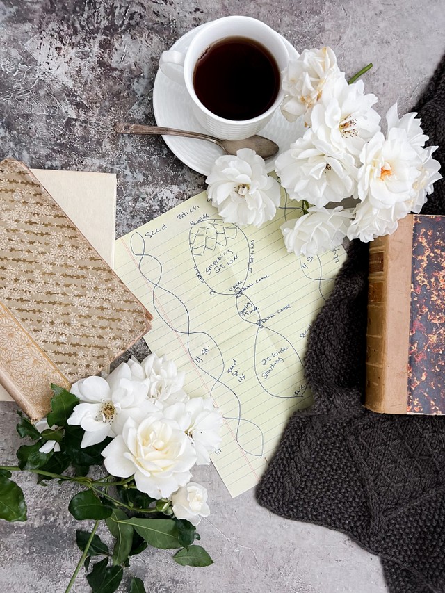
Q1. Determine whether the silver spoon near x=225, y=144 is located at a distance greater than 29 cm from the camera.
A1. yes

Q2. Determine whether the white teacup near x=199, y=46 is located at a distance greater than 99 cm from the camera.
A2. no

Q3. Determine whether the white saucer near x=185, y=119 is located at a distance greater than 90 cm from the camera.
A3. no

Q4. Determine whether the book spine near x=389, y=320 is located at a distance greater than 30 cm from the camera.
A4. yes

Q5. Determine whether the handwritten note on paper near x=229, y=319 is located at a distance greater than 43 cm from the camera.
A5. yes

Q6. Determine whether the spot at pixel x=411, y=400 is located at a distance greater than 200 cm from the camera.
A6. no

